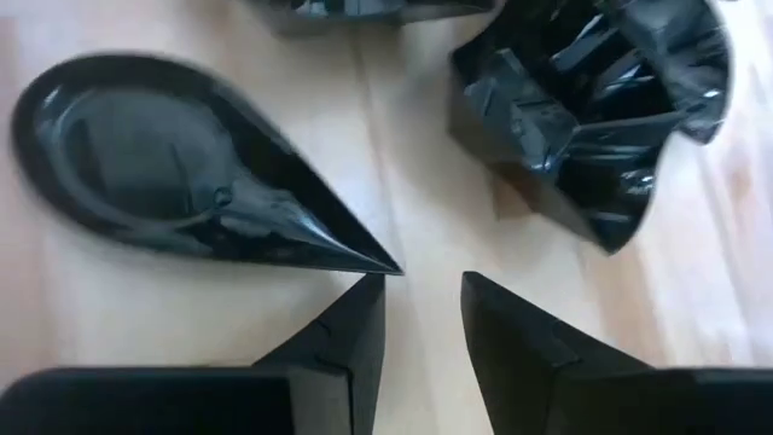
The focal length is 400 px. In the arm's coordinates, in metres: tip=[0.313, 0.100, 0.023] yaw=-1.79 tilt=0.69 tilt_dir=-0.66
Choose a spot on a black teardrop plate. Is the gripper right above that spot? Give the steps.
Black teardrop plate: at (153, 157)
Where the gripper would land: (391, 293)
Offset right in the picture ≈ -0.070 m
Offset up in the picture ≈ 0.029 m
Picture right, in the arm's axes = (cos(yaw), sin(yaw)) = (cos(-1.79), sin(-1.79)) = (-0.217, -0.976)
Picture up, in the arm's axes = (-sin(yaw), cos(yaw)) = (0.976, -0.217)
Move = offset right · picture right + offset up · picture up = -0.070 · (-0.217, -0.976) + 0.029 · (0.976, -0.217) = (0.043, 0.062) m
Target = tip + move = (0.313, 0.100) + (0.043, 0.062) = (0.356, 0.162) m
Length of the move = √(0.043² + 0.062²) = 0.075 m
Lined up (within 0.02 m)? 0.075 ≥ 0.02, so no
